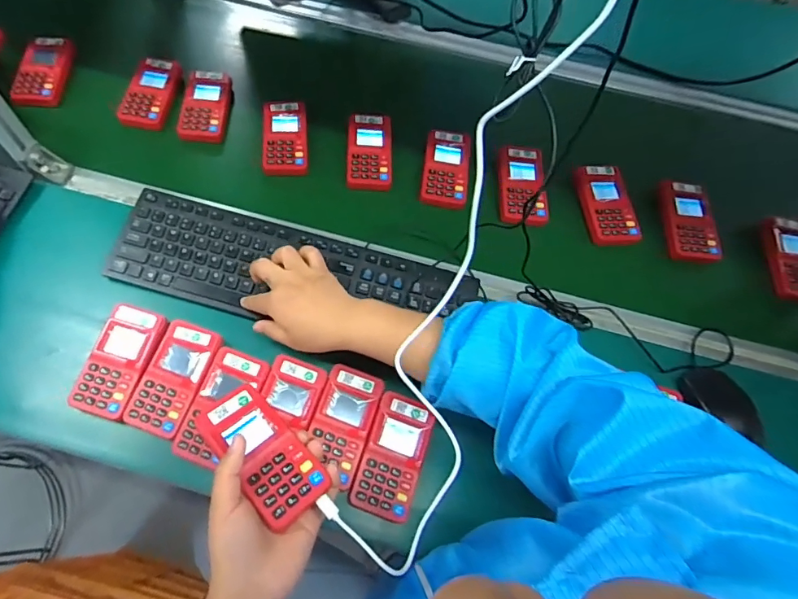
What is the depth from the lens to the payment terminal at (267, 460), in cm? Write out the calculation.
Edges: (224, 396), (306, 511)
Physical size parallel to the image plane: about 12.0 cm
Size in the image = sqrt((306 - 224)^2 + (511 - 396)^2) = 141 px
Focal length: about 460 px
Depth = focal length * physical size / size in the image = 460 * 12.0 / 141 = 39.1 cm
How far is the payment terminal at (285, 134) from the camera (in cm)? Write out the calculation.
Edges: (285, 101), (285, 176)
Physical size parallel to the image plane: about 10.8 cm
Size in the image = 176 - 101 = 75 px
Depth = focal length * physical size / size in the image = 460 * 10.8 / 75 = 66.2 cm
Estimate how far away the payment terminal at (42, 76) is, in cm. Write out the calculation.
Edges: (55, 37), (31, 106)
Physical size parallel to the image plane: about 11.0 cm
Size in the image = sqrt((55 - 31)^2 + (106 - 37)^2) = 73 px
Depth = focal length * physical size / size in the image = 460 * 11.0 / 73 = 69.3 cm
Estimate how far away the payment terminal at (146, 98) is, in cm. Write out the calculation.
Edges: (165, 59), (136, 128)
Physical size parallel to the image plane: about 11.1 cm
Size in the image = sqrt((165 - 136)^2 + (128 - 59)^2) = 75 px
Depth = focal length * physical size / size in the image = 460 * 11.1 / 75 = 68.1 cm
